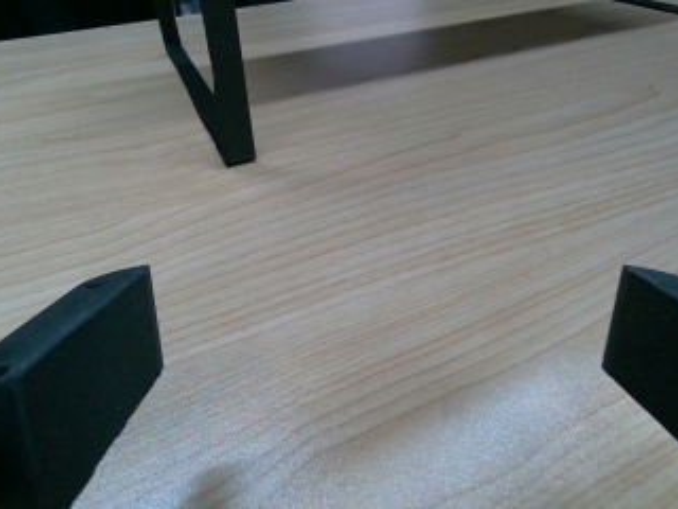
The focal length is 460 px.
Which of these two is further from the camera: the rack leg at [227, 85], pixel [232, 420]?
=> the rack leg at [227, 85]
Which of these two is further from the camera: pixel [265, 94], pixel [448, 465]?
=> pixel [265, 94]
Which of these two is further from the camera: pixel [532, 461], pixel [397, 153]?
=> pixel [397, 153]
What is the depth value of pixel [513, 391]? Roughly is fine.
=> around 15 cm
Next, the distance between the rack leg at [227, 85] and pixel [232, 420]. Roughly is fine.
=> around 18 cm
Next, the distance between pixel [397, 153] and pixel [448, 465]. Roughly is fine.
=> around 19 cm
